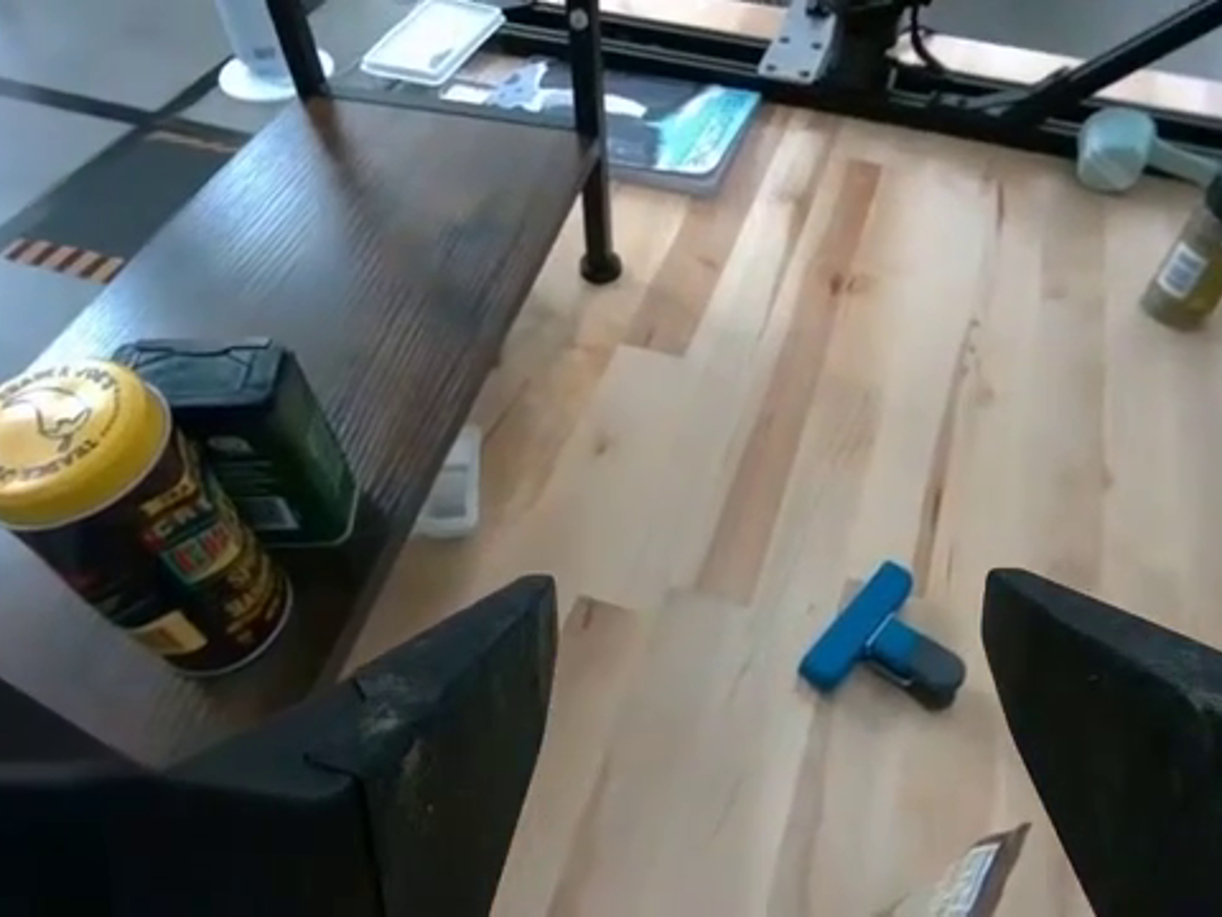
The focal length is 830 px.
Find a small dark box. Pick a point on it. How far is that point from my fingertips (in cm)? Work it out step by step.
Where the fingertips would meet: pixel (761, 610), depth ≈ 11.0 cm
Small dark box: pixel (248, 411), depth ≈ 25.7 cm
Ahead = object depth − fingertip depth = 25.7 − 11.0 = 14.7 cm
Right of the fingertips ≈ -14.7 cm
Down from the fingertips ≈ -3.6 cm
Straight-line distance = √(ahead² + right² + down²) = √(14.7² + (-14.7)² + (-3.6)²) = 21.1 cm
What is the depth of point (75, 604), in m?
0.299
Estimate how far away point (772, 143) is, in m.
0.699
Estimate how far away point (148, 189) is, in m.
1.921
